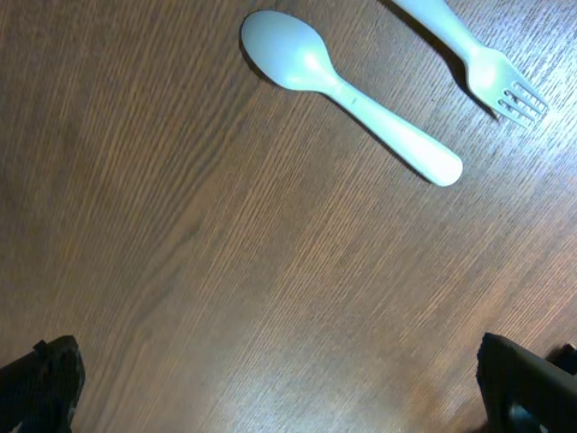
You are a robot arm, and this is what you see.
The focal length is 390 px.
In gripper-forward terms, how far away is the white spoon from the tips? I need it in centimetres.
15.6 cm

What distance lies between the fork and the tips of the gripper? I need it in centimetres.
21.8 cm

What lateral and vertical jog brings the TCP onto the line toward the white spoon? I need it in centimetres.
0.6 cm to the right, 6.8 cm up

